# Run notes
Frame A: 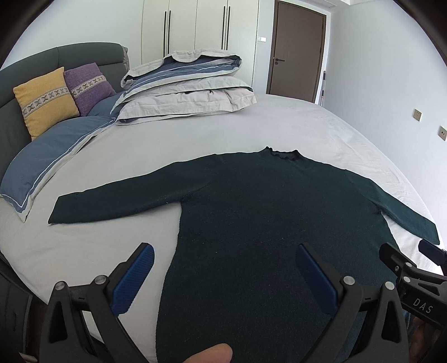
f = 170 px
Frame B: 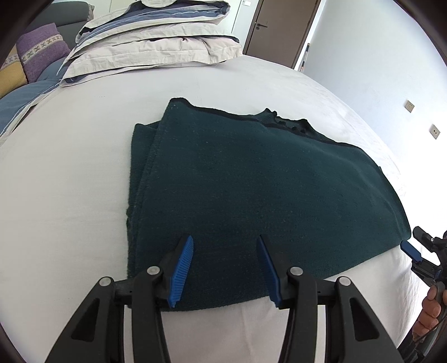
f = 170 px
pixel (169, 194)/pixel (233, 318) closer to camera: pixel (233, 318)
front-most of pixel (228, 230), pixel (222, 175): pixel (228, 230)
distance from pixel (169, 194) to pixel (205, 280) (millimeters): 78
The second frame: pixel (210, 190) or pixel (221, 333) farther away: pixel (210, 190)
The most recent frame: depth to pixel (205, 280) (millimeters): 111
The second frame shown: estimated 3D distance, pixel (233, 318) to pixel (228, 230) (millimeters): 73
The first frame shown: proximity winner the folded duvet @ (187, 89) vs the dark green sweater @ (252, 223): dark green sweater
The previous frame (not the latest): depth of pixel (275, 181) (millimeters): 358
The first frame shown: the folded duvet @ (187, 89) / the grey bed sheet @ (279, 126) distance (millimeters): 456
